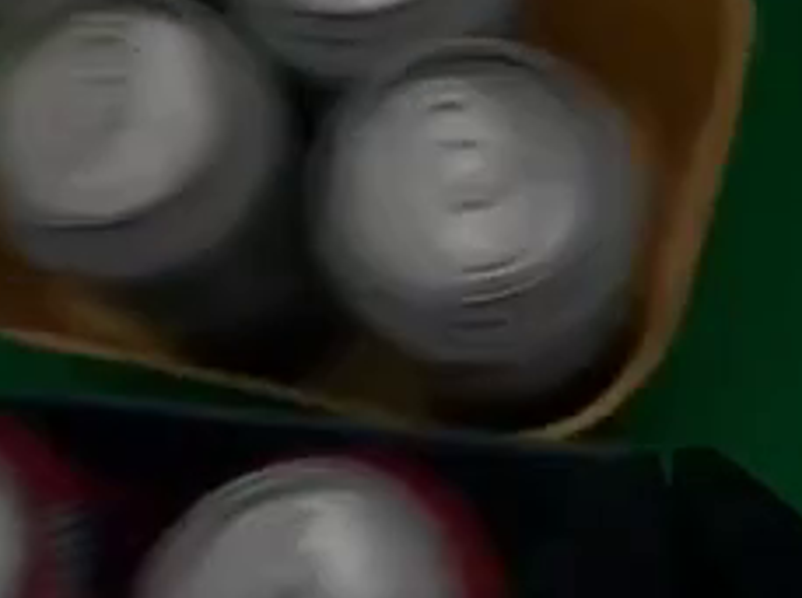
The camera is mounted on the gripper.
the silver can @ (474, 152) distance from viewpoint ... 9 inches
